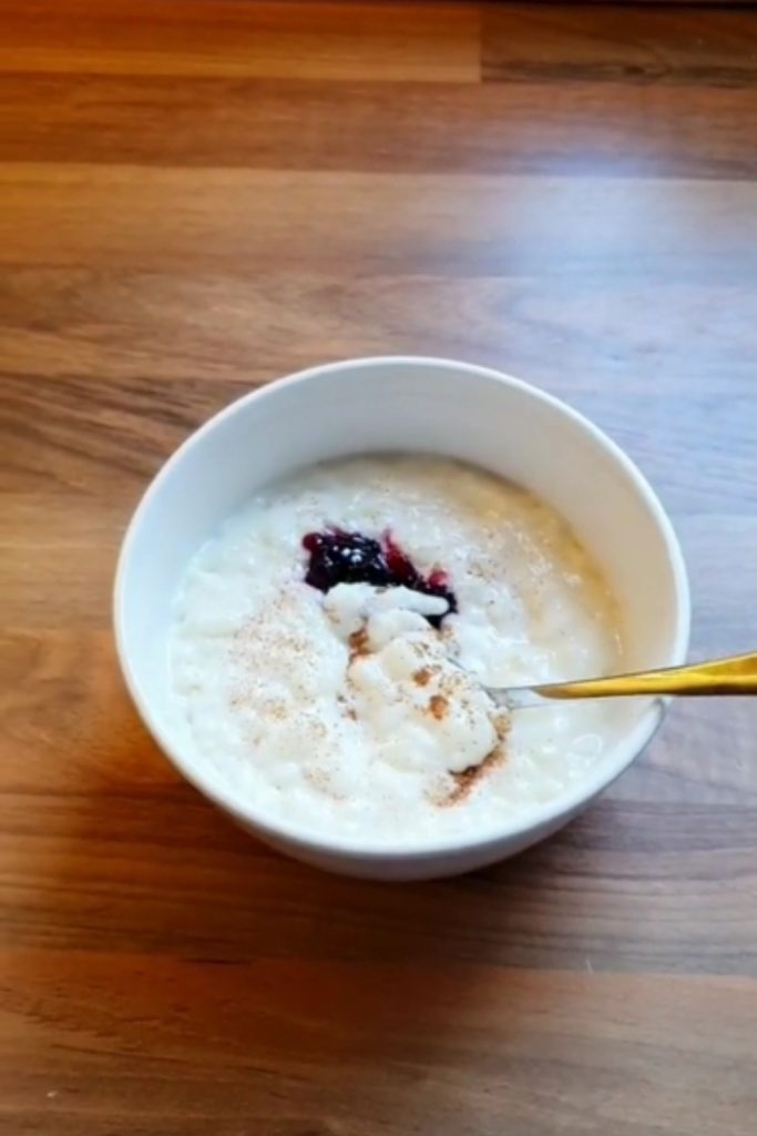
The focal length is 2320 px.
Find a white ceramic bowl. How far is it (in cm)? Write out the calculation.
Position in the image: (400, 425)
Edge pixels: (120, 561), (677, 548)
Apparent size = sqrt((677 - 120)**2 + (561 - 548)**2) = 557 px
Actual size ~ 14.8 cm
Distance = focal length * actual size / apparent size = 2320 * 14.8 / 557 = 61.6 cm
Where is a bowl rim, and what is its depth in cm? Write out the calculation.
Position in the image: (453, 842)
Edge pixels: (122, 660), (689, 624)
Apparent size = sqrt((689 - 122)**2 + (660 - 624)**2) = 568 px
Actual size ~ 13.6 cm
Distance = focal length * actual size / apparent size = 2320 * 13.6 / 568 = 55.5 cm
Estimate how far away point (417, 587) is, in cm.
61.7
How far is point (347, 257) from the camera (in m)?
0.729
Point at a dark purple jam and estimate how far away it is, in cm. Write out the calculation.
Position in the image: (369, 566)
Edge pixels: (302, 546), (454, 594)
Apparent size = sqrt((454 - 302)**2 + (594 - 546)**2) = 159 px
Actual size ~ 4.2 cm
Distance = focal length * actual size / apparent size = 2320 * 4.2 / 159 = 61.3 cm
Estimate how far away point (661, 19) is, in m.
0.799
